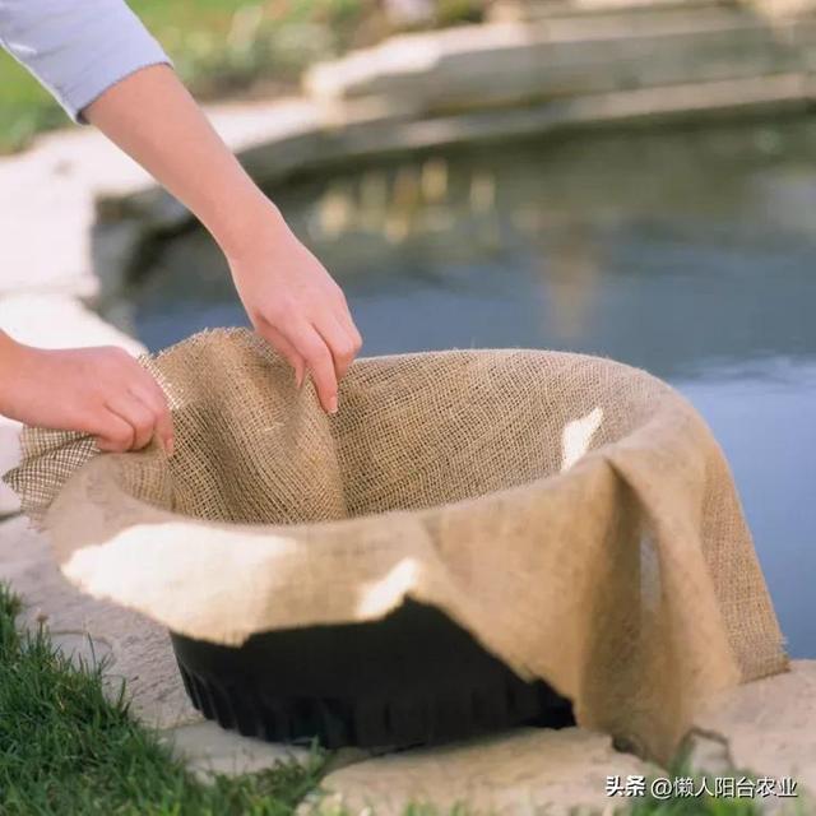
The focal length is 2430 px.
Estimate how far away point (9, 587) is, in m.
2.394
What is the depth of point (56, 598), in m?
2.395
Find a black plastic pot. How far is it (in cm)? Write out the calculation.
Position in the image: (366, 685)
Edge pixels: (182, 673), (569, 704)
Size in the image = sqrt((569 - 182)**2 + (704 - 673)**2) = 388 px
Actual size ~ 31.0 cm
Distance = focal length * actual size / size in the image = 2430 * 31.0 / 388 = 194.1 cm
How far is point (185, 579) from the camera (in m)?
1.839
